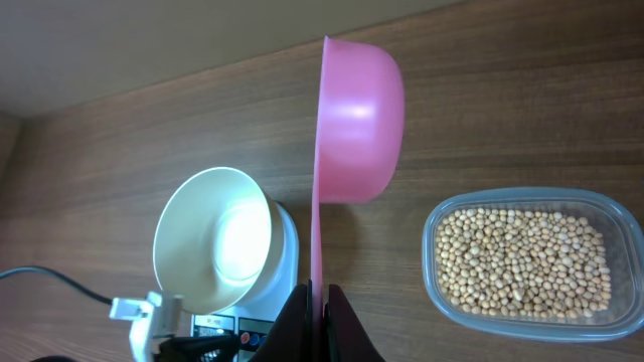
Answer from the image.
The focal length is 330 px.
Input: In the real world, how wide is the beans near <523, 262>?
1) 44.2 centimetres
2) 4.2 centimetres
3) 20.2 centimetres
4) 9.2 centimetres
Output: 4
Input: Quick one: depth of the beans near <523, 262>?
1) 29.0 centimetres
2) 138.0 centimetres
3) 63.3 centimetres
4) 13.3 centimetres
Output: 1
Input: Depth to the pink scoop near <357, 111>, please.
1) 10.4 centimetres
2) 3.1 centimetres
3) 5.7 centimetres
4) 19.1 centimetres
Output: 1
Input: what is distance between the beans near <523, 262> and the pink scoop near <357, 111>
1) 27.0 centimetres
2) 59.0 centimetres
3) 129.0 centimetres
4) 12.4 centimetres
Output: 1
